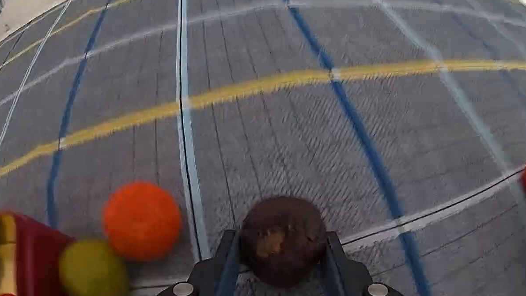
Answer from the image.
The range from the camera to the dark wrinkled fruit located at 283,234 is 105 millimeters.
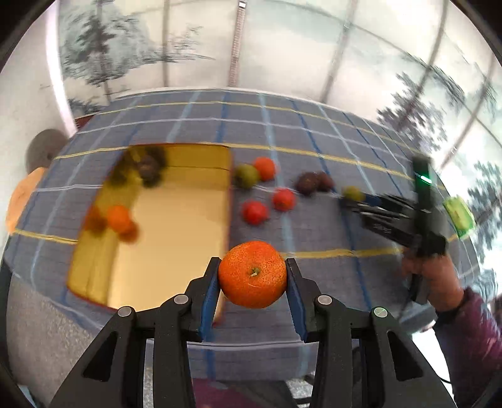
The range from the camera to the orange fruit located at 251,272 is 94 millimeters.
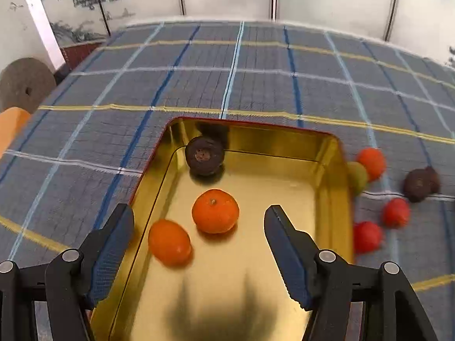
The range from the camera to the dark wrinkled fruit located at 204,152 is 241 millimeters.
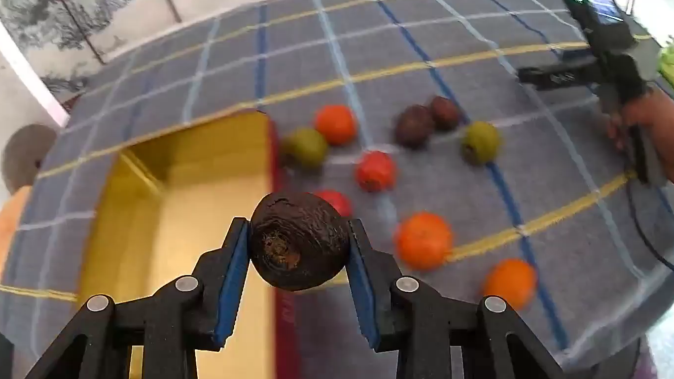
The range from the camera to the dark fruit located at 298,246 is 101 millimeters.
